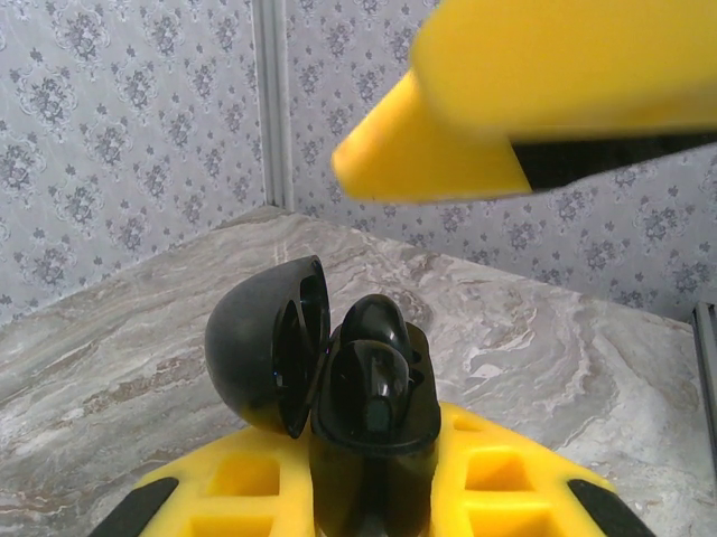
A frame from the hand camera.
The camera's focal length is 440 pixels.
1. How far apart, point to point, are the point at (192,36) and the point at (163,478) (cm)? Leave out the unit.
72.6
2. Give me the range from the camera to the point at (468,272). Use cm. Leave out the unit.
65.8
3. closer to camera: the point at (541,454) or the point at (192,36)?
point at (541,454)
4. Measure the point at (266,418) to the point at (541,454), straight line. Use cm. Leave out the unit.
4.4
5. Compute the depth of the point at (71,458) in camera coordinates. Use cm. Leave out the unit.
35.9
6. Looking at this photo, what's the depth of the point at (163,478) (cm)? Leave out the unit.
6.4
